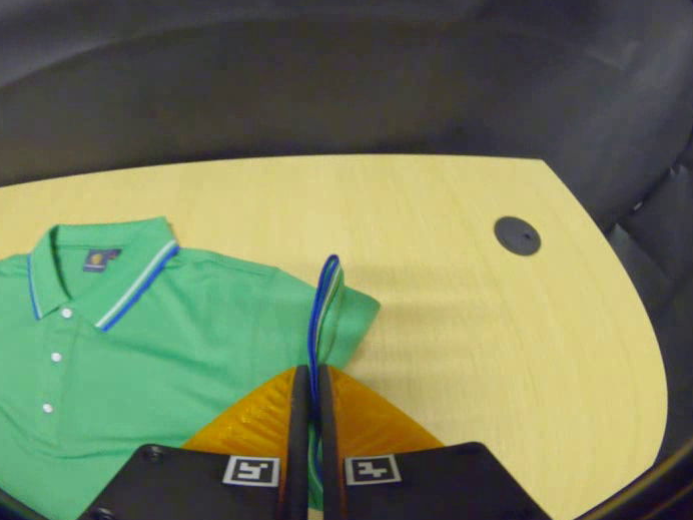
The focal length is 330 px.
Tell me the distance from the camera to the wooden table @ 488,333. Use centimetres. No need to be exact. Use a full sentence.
From where the picture was taken, the wooden table @ 488,333 is about 22 cm away.

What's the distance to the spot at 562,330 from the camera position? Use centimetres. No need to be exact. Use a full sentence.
The spot at 562,330 lies at roughly 22 cm from the camera.

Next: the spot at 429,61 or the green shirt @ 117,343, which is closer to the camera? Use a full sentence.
Of the green shirt @ 117,343 and the spot at 429,61, the one nearer the lens is the green shirt @ 117,343.

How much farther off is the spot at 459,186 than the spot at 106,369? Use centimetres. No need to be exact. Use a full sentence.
The spot at 459,186 is farther from the camera than the spot at 106,369 by 16 cm.

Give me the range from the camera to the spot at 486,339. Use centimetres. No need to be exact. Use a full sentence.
The distance from the camera to the spot at 486,339 comes out to 22 cm.

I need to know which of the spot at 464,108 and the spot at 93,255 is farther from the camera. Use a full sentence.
Comparing how far the spot at 464,108 and the spot at 93,255 are from the camera, the farther is the spot at 464,108.

